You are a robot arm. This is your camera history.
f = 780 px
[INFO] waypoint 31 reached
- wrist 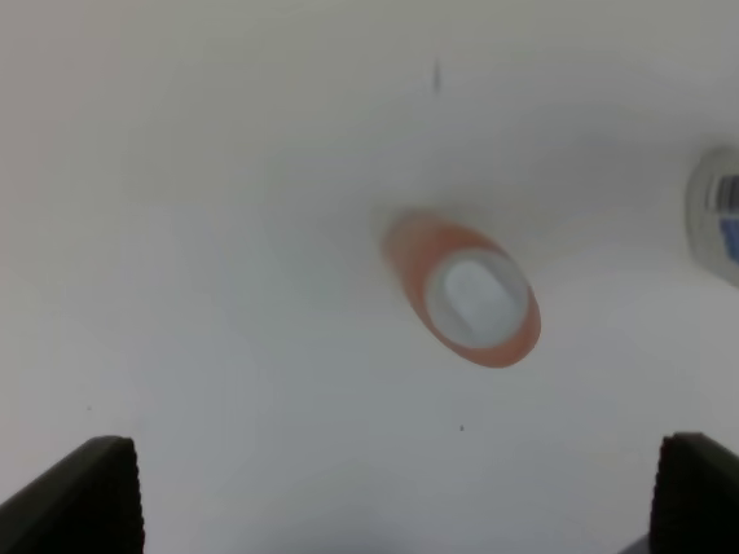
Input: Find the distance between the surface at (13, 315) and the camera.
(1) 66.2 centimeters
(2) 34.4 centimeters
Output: (2)
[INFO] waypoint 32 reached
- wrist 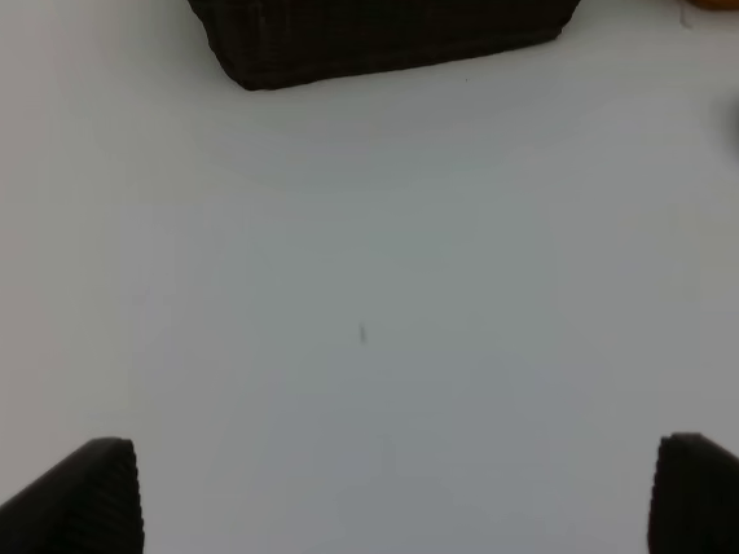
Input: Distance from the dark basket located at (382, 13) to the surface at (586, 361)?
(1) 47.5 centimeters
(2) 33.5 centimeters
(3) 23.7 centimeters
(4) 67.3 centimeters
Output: (3)
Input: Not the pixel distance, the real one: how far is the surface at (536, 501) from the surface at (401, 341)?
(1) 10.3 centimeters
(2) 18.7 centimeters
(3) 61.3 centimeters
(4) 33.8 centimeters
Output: (1)
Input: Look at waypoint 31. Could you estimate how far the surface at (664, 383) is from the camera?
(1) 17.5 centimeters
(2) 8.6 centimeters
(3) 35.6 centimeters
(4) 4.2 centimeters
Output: (3)
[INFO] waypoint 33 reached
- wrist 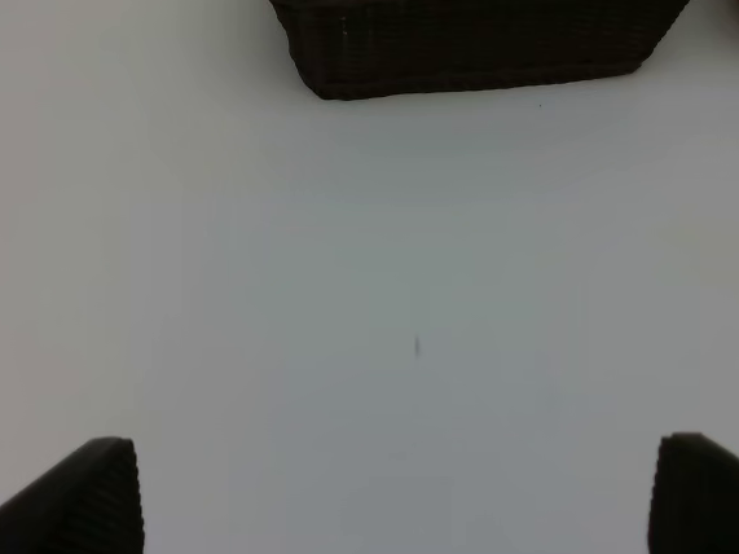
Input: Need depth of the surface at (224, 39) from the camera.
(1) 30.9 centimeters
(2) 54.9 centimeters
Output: (2)
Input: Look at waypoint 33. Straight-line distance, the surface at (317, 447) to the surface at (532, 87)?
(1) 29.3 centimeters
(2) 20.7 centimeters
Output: (1)
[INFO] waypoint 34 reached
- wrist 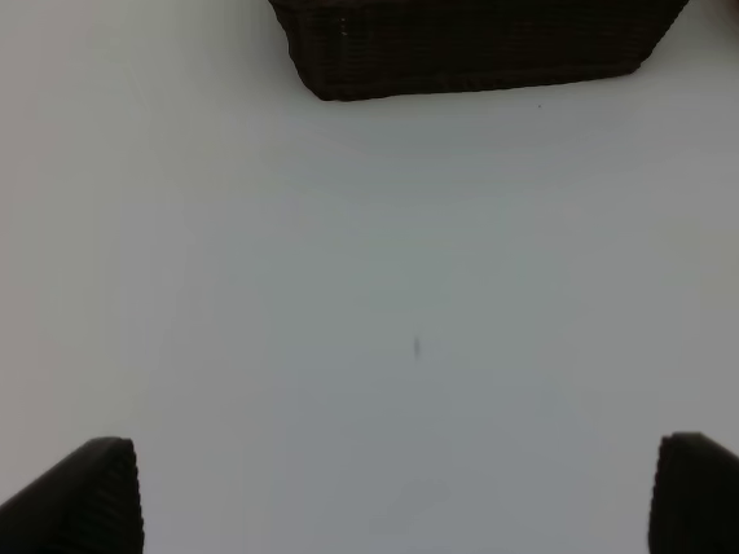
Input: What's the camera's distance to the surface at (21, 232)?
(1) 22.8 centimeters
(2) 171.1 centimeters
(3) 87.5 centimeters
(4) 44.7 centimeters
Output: (4)
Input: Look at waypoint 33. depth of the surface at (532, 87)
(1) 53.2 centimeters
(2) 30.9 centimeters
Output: (1)
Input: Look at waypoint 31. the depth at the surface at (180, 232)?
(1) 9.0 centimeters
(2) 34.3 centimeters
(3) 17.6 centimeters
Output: (2)
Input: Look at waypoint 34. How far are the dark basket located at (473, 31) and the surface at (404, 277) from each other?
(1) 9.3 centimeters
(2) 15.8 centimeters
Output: (2)
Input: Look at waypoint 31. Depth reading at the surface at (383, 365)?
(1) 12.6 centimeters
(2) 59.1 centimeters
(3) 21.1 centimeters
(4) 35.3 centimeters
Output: (4)
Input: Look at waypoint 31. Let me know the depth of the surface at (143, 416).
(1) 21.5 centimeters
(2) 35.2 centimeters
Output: (2)
